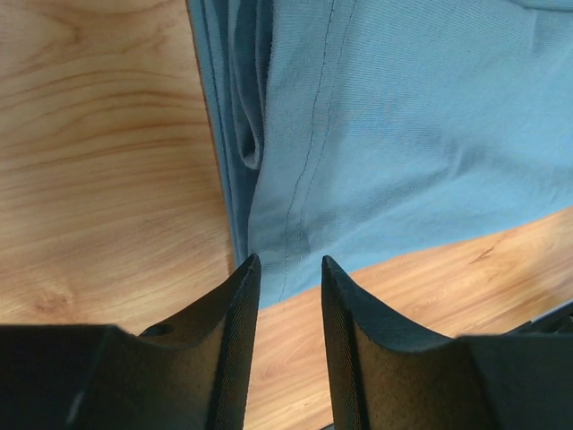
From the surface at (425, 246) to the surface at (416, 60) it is 122 millimetres.
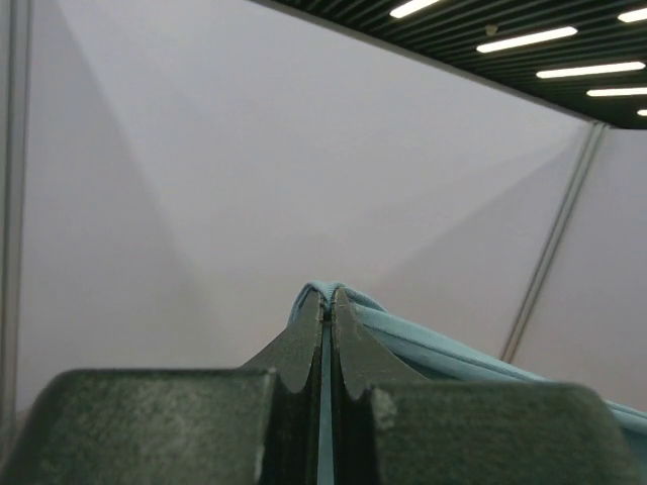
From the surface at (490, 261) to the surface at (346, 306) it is 997 millimetres.
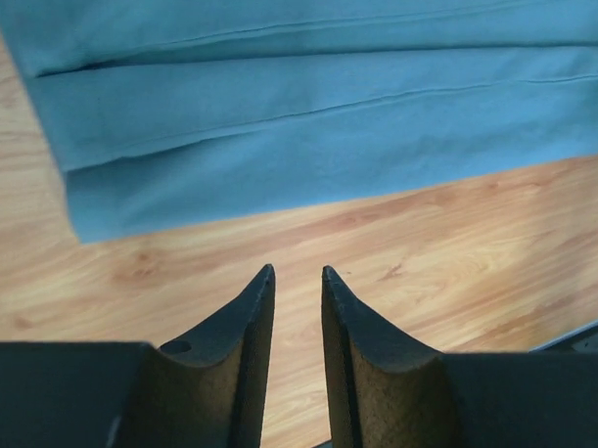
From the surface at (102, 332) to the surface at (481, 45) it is 310 millimetres.
